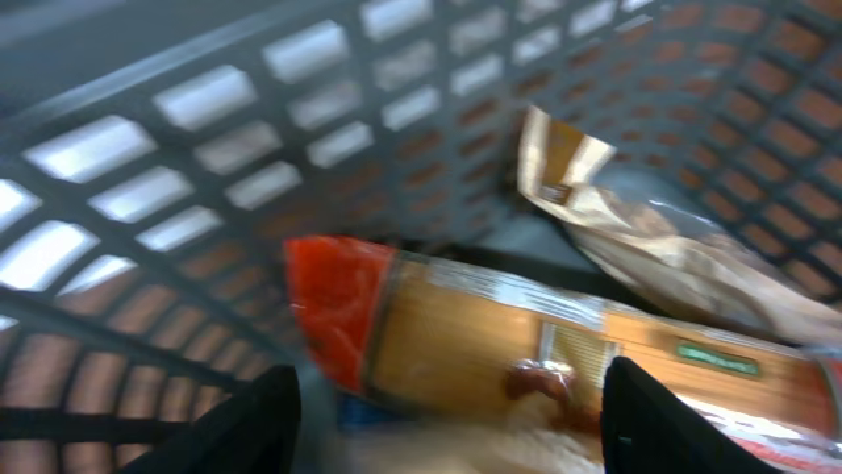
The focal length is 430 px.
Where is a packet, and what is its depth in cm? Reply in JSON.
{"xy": [445, 337], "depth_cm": 18.3}
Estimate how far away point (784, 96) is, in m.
0.235
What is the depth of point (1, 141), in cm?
10.5
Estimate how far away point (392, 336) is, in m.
0.188
